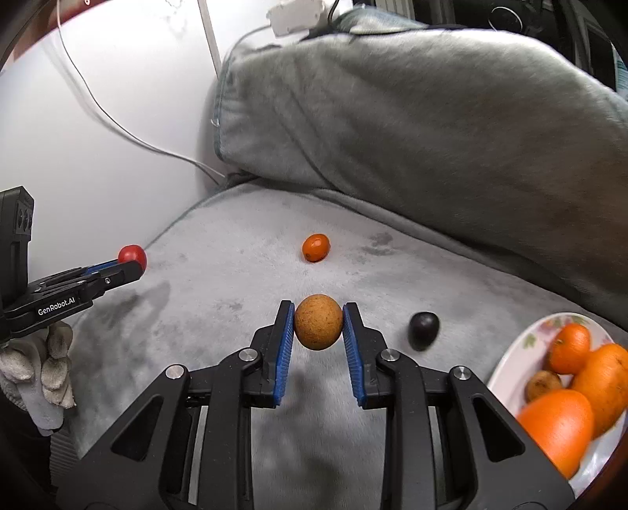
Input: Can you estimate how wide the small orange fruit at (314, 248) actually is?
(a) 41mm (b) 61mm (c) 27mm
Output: (c) 27mm
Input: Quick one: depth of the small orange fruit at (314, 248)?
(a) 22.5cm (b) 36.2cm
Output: (a) 22.5cm
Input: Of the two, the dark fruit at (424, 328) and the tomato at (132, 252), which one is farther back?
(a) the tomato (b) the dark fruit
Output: (a) the tomato
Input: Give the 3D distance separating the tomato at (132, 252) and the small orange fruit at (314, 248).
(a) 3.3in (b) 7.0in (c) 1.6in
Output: (b) 7.0in
